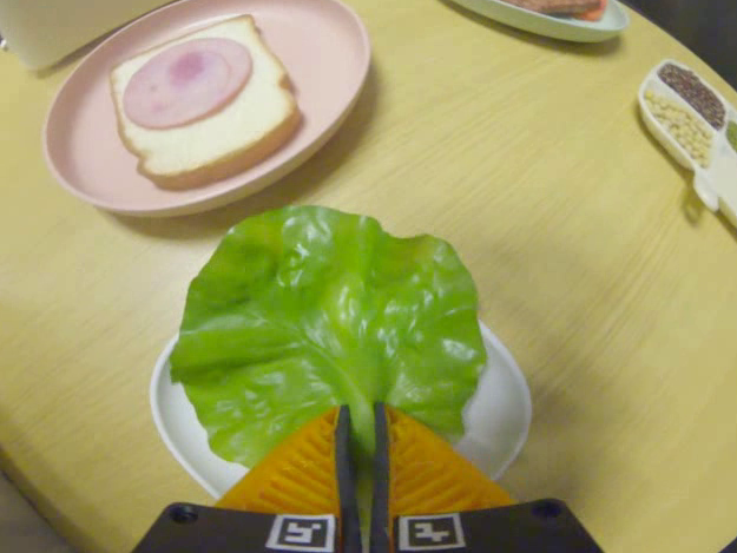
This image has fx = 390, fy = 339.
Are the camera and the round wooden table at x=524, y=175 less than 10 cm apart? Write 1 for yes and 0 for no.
0
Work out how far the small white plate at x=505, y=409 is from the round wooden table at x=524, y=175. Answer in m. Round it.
Approximately 0.14 m.
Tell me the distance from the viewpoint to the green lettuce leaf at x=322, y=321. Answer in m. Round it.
Approximately 0.15 m.
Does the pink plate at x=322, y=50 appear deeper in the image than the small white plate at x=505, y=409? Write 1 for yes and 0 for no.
1
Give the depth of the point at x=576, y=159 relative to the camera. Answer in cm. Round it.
Approximately 20 cm.
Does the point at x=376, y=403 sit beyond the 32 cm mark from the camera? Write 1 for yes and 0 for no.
0
